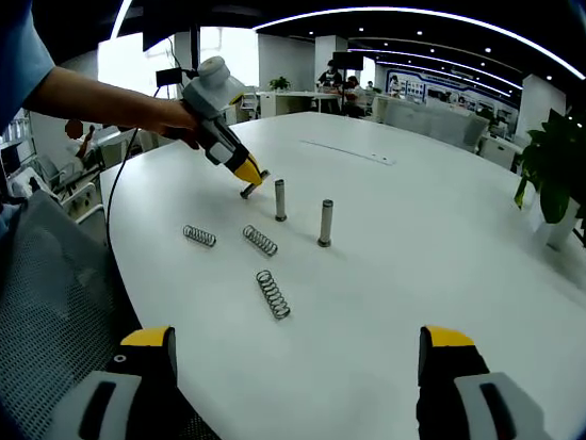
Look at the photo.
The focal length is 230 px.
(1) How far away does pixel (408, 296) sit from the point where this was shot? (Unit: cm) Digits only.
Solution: 20.0
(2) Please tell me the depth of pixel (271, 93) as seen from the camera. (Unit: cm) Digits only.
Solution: 347.9
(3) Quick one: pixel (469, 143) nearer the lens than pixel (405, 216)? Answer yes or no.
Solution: No
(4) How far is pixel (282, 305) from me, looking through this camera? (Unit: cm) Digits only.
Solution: 19.0
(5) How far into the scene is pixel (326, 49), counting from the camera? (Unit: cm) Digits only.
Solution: 445.7
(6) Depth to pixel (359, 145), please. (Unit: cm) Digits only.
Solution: 64.8
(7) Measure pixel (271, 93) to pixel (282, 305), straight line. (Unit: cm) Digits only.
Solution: 402.7
